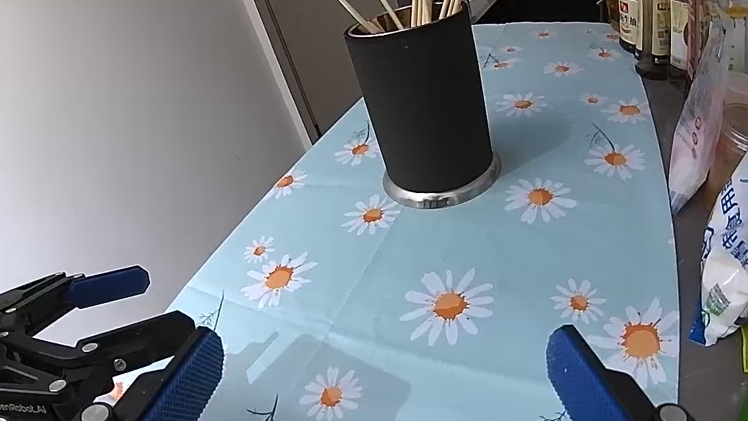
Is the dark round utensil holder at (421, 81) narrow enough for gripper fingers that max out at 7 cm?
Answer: No.
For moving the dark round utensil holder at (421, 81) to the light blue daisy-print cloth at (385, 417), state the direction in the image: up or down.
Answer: down
